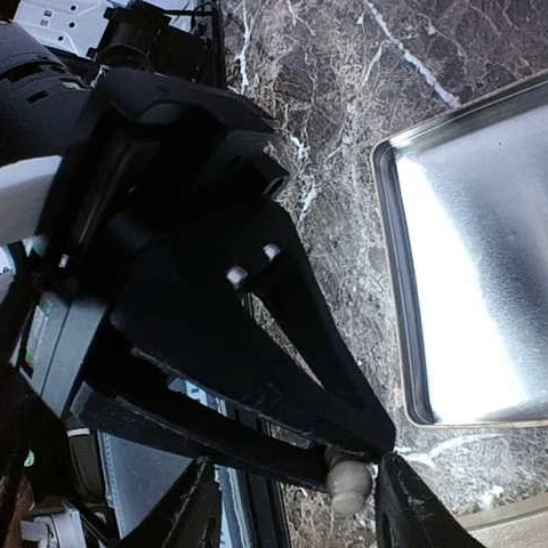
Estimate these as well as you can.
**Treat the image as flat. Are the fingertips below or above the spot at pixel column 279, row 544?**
Above

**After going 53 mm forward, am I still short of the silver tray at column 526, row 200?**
Yes

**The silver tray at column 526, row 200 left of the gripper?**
No

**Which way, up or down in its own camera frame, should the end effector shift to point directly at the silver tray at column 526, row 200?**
Up

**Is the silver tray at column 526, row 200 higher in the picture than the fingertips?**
Yes

